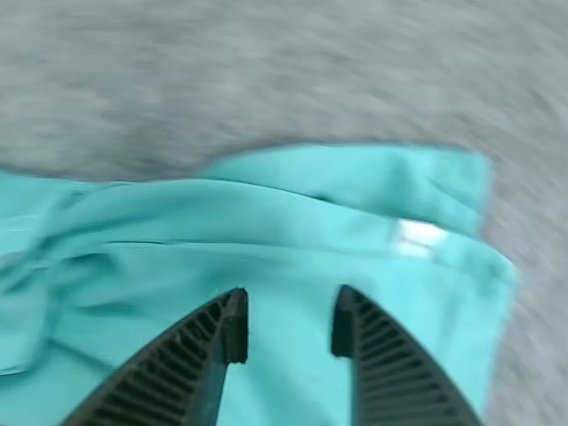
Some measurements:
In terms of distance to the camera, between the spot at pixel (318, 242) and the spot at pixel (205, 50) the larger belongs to the spot at pixel (205, 50).
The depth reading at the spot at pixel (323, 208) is 19.9 cm.
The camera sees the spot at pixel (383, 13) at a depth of 22.4 cm.
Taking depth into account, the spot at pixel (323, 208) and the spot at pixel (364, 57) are 7.8 cm apart.
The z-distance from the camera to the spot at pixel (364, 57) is 21.9 cm.
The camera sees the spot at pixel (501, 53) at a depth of 21.0 cm.
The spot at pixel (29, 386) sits 20.2 cm from the camera.
